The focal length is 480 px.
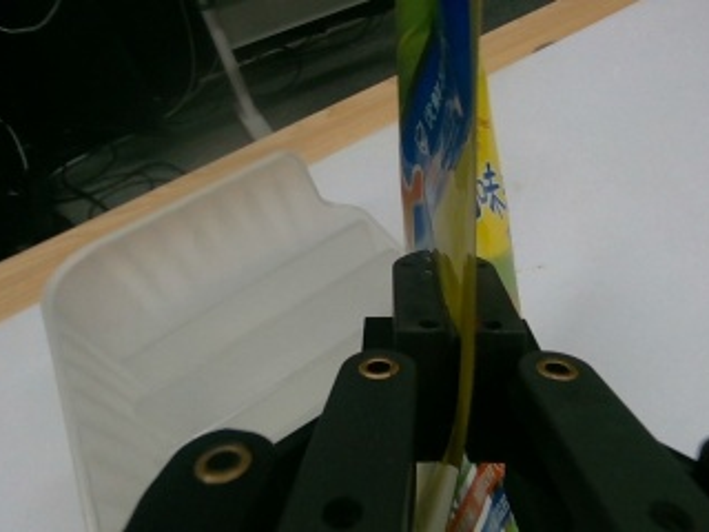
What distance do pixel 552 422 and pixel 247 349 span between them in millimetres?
223

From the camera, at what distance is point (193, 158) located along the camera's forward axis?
63.91 inches

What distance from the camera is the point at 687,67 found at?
0.36 m

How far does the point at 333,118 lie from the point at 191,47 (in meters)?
1.45

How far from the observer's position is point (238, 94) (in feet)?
5.00

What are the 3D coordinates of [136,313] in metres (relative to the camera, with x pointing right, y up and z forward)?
(-0.105, -0.023, 0.240)

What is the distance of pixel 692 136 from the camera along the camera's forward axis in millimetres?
312

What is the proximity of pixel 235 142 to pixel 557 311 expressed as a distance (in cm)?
152.7

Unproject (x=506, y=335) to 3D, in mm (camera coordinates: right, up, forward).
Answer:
(25, -11, 77)

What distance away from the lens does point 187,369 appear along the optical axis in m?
0.26

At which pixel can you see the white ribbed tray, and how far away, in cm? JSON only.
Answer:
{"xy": [198, 309], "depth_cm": 25.8}

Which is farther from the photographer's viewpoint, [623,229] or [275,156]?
[623,229]

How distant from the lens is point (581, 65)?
391 mm

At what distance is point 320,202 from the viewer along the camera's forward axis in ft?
0.85

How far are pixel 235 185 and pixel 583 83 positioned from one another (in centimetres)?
30.1

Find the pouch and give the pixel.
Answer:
(453, 142)

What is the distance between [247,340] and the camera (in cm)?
26.7

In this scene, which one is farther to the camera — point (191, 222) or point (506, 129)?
point (506, 129)

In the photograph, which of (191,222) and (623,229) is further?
(623,229)
